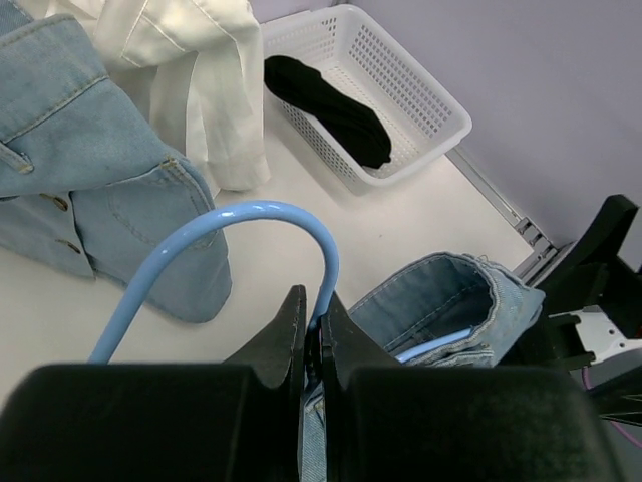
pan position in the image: No pan in this image.
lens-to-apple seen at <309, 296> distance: Not in view.
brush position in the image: Not visible.
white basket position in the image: <431, 100>
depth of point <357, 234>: 655 mm.
